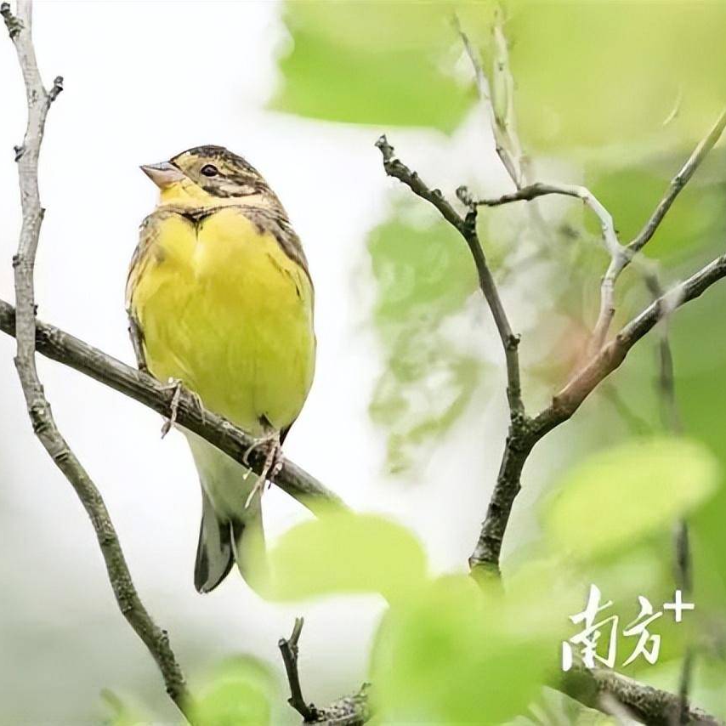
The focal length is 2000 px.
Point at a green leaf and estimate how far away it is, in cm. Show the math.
Pixel: (629, 494)
Edge pixels: (547, 531), (712, 457)
Span in the image = sqrt((712 - 547)^2 + (531 - 457)^2) = 181 px
Real span ≈ 4.4 cm
Distance = focal length * real span / span in the image = 2000 * 4.4 / 181 = 48.6 cm
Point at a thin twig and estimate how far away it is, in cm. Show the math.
Pixel: (477, 260)
Edge pixels: (383, 136), (523, 419)
Span in the image = sqrt((523 - 383)^2 + (419 - 136)^2) = 316 px
Real span ≈ 10.2 cm
Distance = focal length * real span / span in the image = 2000 * 10.2 / 316 = 64.6 cm
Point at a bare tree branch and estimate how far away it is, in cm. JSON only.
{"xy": [574, 400], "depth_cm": 65.0}
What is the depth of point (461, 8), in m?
0.64
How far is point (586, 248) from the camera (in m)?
0.75
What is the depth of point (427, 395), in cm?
76.1
